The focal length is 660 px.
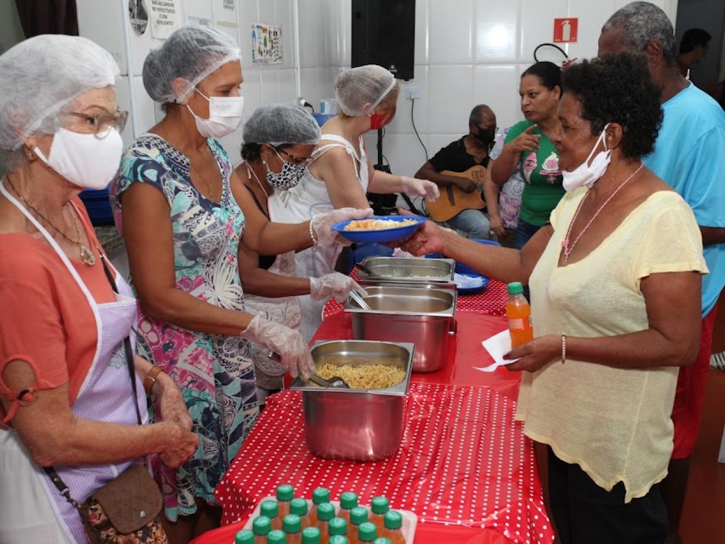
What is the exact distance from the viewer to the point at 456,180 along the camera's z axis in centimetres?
519

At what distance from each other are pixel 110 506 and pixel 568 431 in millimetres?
1046

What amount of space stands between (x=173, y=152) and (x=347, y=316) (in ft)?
3.24

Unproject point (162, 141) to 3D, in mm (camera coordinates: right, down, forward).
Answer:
(-524, -340, 1714)

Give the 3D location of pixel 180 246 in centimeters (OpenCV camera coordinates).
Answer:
(-48, -7, 171)

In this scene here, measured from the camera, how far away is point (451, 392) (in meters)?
1.86

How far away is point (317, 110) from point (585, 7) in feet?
7.88

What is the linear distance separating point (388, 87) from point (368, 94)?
12 centimetres

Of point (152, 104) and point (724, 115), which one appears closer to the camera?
point (724, 115)

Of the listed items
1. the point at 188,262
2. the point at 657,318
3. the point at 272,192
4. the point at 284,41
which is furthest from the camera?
the point at 284,41

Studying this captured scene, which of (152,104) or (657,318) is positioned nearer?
(657,318)

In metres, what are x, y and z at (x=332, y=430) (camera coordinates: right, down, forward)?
(-0.07, 0.35, 1.47)

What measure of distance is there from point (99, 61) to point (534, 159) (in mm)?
2499

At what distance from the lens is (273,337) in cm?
169

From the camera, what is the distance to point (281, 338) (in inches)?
66.3

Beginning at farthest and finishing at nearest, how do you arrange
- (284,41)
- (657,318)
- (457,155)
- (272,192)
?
(457,155) → (284,41) → (272,192) → (657,318)

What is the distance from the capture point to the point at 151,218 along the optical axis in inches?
62.4

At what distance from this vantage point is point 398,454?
5.03 feet

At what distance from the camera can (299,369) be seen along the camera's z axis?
1.62 meters

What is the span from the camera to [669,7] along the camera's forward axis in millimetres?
5434

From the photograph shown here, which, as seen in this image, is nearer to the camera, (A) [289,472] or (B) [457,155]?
(A) [289,472]

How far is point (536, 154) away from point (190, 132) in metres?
2.04

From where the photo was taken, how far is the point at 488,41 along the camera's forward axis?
225 inches
